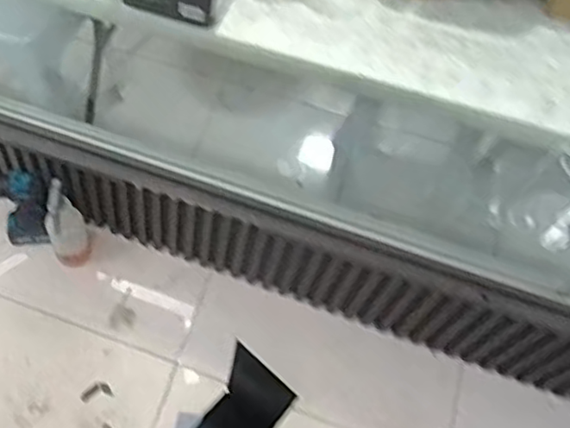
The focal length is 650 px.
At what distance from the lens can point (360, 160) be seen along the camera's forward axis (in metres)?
1.909

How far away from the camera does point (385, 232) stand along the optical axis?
134.4 cm

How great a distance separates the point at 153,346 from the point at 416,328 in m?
0.592

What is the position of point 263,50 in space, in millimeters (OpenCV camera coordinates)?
(-37, -261, 1031)

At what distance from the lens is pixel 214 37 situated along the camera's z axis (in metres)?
1.033

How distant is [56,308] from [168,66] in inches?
28.68

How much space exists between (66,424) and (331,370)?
0.600 m

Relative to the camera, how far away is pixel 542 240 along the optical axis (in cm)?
187.7

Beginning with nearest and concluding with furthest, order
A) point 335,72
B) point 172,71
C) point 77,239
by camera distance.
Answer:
point 335,72 < point 77,239 < point 172,71

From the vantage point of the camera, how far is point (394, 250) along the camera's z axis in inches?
51.99

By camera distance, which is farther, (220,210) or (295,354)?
(295,354)

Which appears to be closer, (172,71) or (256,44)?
(256,44)

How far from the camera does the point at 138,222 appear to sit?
4.911ft

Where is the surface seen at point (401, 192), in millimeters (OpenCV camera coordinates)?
(320, -64, 1948)

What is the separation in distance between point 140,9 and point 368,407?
3.245 feet

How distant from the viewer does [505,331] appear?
1390mm

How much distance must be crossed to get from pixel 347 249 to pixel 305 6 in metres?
0.501

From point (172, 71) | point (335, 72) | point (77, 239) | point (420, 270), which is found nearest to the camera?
point (335, 72)

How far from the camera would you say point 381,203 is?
6.432ft

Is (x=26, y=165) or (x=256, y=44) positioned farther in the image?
(x=26, y=165)

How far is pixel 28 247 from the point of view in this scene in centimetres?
148.3

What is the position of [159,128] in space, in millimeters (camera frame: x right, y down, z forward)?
(-361, -248, 1825)

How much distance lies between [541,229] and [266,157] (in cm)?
74.6
